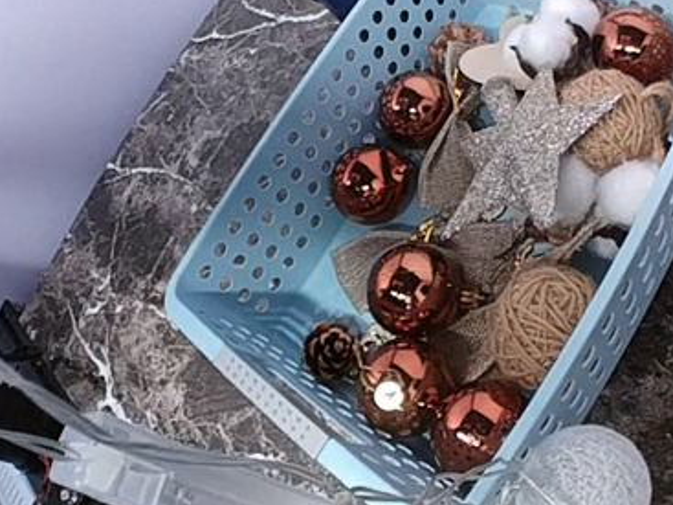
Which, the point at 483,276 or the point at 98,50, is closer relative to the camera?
the point at 483,276

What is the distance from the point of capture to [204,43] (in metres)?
0.615

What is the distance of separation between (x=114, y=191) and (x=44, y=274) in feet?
0.392

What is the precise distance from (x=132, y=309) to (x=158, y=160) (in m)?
0.151

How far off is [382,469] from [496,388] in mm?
63

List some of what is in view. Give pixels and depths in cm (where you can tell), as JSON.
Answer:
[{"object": "light string", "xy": [200, 494]}, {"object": "blue basket", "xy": [285, 168], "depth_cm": 35.0}]

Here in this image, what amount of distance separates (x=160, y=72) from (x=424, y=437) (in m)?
0.544

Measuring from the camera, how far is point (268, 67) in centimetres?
52.5

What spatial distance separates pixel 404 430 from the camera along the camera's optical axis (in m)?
0.277

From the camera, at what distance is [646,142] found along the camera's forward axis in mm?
257

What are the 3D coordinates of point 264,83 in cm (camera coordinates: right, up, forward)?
(-6.0, 14.3, 51.7)

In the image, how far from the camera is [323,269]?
1.249ft

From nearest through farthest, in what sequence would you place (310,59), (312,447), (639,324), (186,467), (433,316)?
(186,467) < (312,447) < (639,324) < (433,316) < (310,59)

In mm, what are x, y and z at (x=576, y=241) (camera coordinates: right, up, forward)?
(106, 5, 264)

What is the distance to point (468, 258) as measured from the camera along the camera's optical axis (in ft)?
1.032

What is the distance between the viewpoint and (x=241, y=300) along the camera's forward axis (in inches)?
14.17

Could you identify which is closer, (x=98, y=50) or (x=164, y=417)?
(x=164, y=417)

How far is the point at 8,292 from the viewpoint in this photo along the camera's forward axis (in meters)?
0.625
